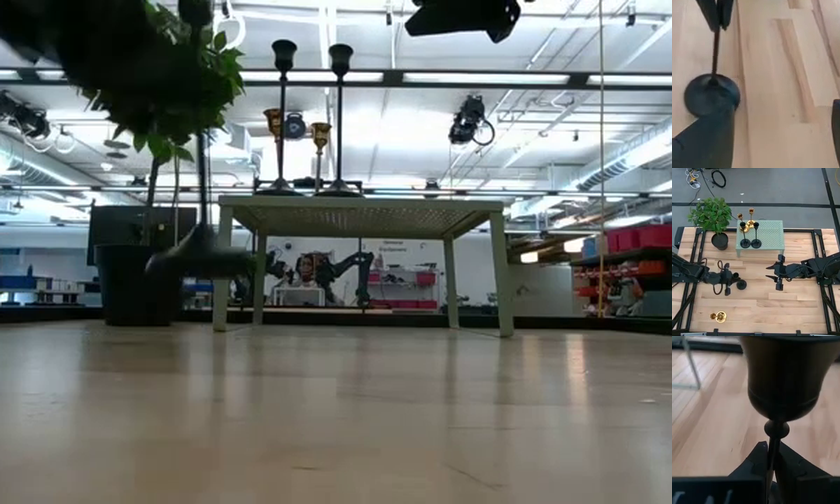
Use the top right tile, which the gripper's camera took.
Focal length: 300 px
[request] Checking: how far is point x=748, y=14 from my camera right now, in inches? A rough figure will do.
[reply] 20 in.
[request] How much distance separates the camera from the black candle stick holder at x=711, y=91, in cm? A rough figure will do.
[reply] 39 cm.
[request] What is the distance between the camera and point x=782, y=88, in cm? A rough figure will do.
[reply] 42 cm.
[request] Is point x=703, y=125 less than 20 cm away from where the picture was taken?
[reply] Yes.
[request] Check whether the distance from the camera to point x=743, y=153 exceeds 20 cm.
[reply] Yes.
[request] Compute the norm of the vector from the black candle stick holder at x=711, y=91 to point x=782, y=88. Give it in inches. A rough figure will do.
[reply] 4 in.
